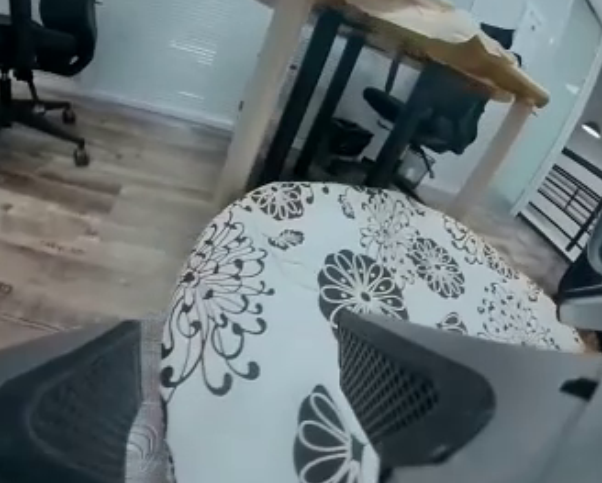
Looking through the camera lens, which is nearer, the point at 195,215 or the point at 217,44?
the point at 195,215

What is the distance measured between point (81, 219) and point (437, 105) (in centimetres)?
151.5

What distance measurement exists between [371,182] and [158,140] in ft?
3.132

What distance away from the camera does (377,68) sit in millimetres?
1463

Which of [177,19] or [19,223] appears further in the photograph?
[177,19]

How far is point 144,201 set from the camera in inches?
31.01

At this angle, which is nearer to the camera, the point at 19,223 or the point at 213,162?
the point at 19,223

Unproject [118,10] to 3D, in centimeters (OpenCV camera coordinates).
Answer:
(-88.8, -115.1, 87.6)

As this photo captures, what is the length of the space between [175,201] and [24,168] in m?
0.542

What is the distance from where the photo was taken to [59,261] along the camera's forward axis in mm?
511

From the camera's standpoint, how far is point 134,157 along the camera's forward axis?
0.927 metres

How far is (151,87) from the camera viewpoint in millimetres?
1217

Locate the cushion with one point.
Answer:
(382, 258)

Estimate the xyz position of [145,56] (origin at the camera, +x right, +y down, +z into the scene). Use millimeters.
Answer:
(-801, -972, 1091)

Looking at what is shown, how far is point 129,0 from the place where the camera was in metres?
0.864

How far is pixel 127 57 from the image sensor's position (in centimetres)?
106.3

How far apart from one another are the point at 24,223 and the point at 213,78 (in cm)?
120.7

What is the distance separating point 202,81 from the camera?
128.3cm
